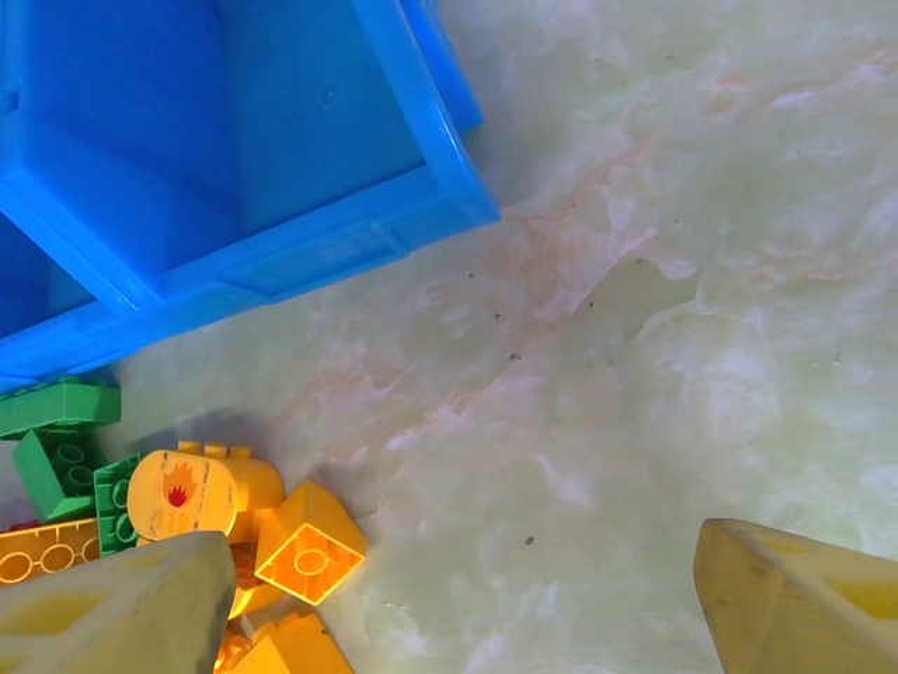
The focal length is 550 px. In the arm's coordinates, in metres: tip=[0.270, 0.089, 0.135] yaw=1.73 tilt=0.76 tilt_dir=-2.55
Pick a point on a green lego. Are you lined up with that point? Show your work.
Green lego: at (70, 403)
Where the gripper would land if it went straight down: (587, 507)
Offset right in the image ≈ -0.249 m
Offset up in the image ≈ 0.052 m
Image right, in the arm's axes = (cos(yaw), sin(yaw)) = (cos(1.73), sin(1.73)) = (-0.159, 0.987)
Image up, in the arm's axes = (-sin(yaw), cos(yaw)) = (-0.987, -0.159)
Move = offset right × image right + offset up × image up = -0.249 × (-0.159, 0.987) + 0.052 × (-0.987, -0.159) = (-0.012, -0.254) m
New position = tip + move = (0.270, 0.089) + (-0.012, -0.254) = (0.258, -0.165) m
Length of the move = √((-0.012)² + (-0.254)²) = 0.254 m
Lined up (within 0.02 m)? 0.254 ≥ 0.02, so no
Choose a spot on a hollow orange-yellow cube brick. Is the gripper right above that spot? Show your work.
Hollow orange-yellow cube brick: at (310, 541)
Where the gripper would land if it went straight down: (587, 507)
Offset right in the image ≈ -0.104 m
Offset up in the image ≈ -0.012 m
Image right, in the arm's axes = (cos(yaw), sin(yaw)) = (cos(1.73), sin(1.73)) = (-0.159, 0.987)
Image up, in the arm's axes = (-sin(yaw), cos(yaw)) = (-0.987, -0.159)
Move = offset right × image right + offset up × image up = -0.104 × (-0.159, 0.987) + (-0.012) × (-0.987, -0.159) = (0.028, -0.101) m
New position = tip + move = (0.270, 0.089) + (0.028, -0.101) = (0.298, -0.012) m
Length of the move = √(0.028² + (-0.101)²) = 0.105 m
Lined up (within 0.02 m)? 0.105 ≥ 0.02, so no
